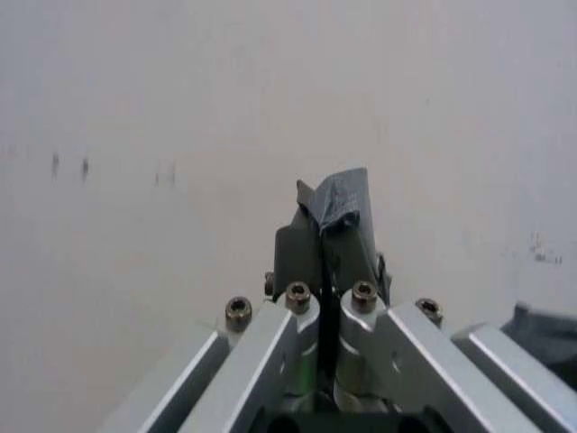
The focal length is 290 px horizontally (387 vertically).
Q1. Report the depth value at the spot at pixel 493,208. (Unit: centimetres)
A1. 65.8

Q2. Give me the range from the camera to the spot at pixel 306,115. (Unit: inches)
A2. 19.1

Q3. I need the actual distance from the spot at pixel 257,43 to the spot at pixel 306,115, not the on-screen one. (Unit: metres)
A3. 0.113

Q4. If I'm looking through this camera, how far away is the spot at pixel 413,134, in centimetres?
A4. 56.9

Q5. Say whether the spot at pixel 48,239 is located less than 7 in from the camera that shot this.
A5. No

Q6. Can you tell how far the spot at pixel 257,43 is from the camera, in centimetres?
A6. 45.1

